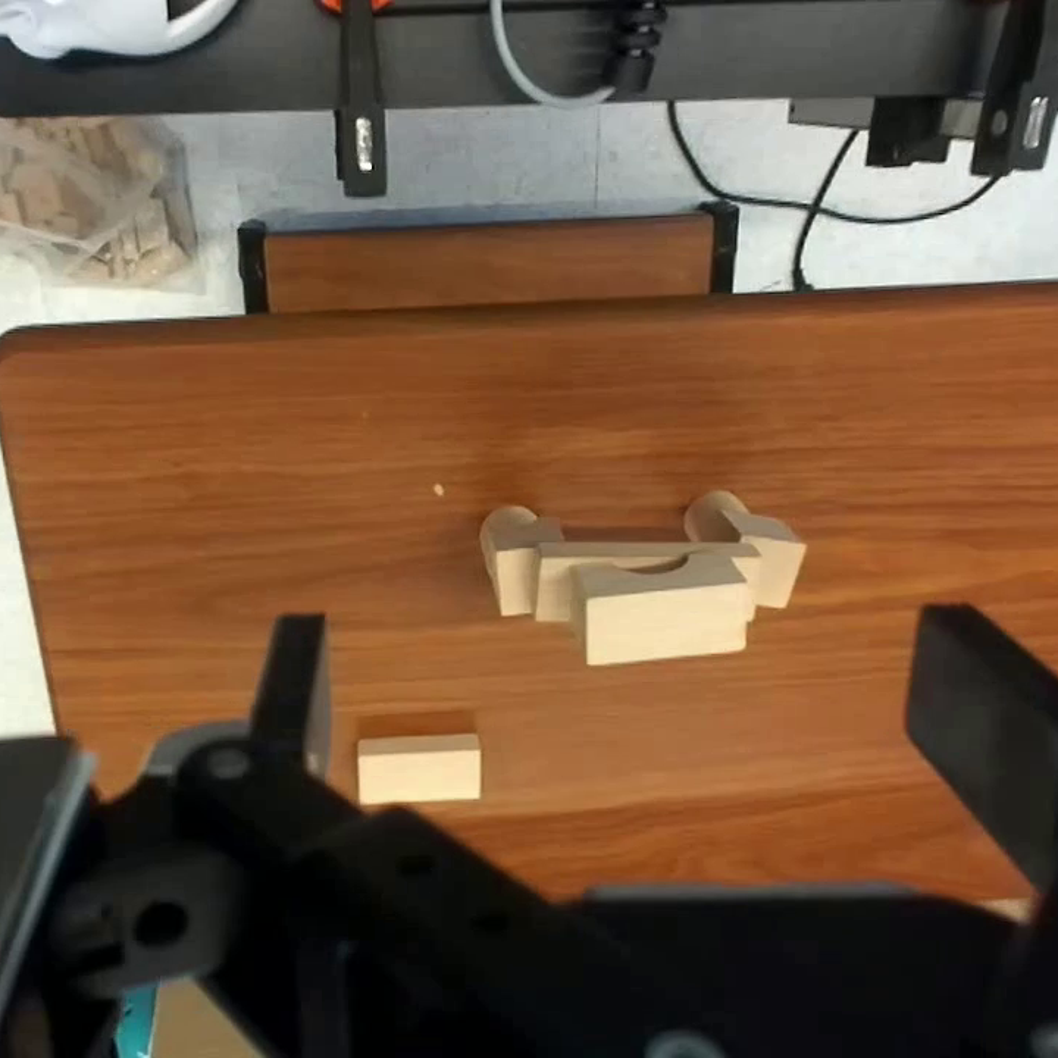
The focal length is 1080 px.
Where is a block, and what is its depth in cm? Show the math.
Position in the image: (419, 769)
Edges: (357, 772), (479, 766)
Size in the image = √((479 - 357)² + (772 - 766)²) = 122 px
True size ≈ 6.3 cm
Depth = focal length × true size / size in the image = 1080 × 6.3 / 122 = 55.8 cm
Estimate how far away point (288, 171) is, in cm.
118.9
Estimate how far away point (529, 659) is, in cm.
56.0
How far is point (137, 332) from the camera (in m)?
0.473
